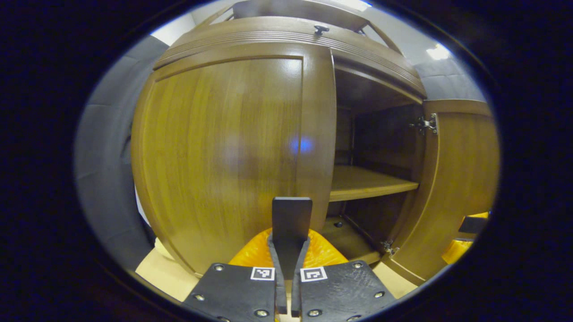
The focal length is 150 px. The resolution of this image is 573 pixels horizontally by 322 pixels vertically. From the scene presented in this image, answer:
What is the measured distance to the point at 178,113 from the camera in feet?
0.405

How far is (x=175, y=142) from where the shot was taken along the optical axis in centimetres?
12.8

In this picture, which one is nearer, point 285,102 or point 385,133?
point 285,102

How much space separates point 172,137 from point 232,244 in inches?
6.65

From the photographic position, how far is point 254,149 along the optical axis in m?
0.140

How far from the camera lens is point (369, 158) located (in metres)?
0.431

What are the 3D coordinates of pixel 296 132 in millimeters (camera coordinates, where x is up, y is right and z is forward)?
(36, 11, 140)

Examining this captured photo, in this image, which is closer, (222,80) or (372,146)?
(222,80)

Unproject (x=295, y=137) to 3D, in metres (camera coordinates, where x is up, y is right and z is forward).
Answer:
(0.030, 0.010, 0.141)

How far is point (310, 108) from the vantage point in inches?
5.44

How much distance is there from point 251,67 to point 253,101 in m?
0.053

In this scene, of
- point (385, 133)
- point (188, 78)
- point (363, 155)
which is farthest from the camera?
point (363, 155)

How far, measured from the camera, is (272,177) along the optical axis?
0.474 ft

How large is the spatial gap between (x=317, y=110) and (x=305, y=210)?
11.3 centimetres

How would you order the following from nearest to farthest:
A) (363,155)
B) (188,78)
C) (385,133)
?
(188,78), (385,133), (363,155)

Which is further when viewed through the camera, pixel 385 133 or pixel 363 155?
pixel 363 155

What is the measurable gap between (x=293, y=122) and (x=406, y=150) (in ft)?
1.064

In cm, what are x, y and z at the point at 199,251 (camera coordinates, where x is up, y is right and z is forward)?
(-15.4, -13.3, 14.9)

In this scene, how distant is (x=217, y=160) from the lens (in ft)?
0.449

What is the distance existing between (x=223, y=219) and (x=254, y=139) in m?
0.112

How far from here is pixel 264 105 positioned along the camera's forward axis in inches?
5.36

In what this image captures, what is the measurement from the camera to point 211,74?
0.402ft

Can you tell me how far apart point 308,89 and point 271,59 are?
2.54 inches
